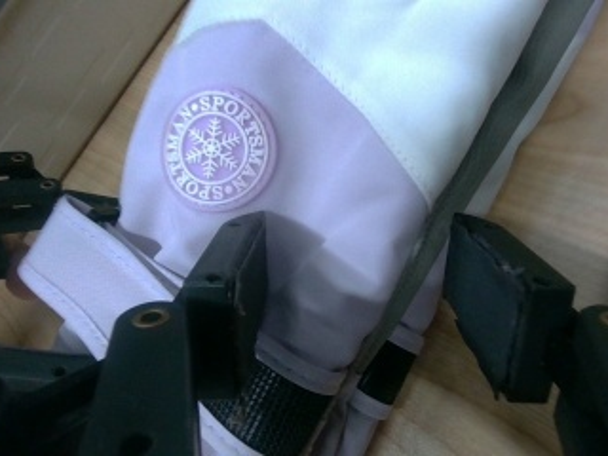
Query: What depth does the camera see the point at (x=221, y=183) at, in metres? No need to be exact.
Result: 0.10 m from the camera.
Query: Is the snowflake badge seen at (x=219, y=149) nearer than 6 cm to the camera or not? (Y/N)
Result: N
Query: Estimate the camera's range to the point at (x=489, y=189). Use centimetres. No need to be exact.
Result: Roughly 12 cm.
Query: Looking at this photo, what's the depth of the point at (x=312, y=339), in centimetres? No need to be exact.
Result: Somewhere near 9 cm.
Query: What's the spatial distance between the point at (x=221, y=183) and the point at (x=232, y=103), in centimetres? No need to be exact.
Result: Approximately 2 cm.
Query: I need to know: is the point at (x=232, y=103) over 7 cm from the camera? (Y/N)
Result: Y
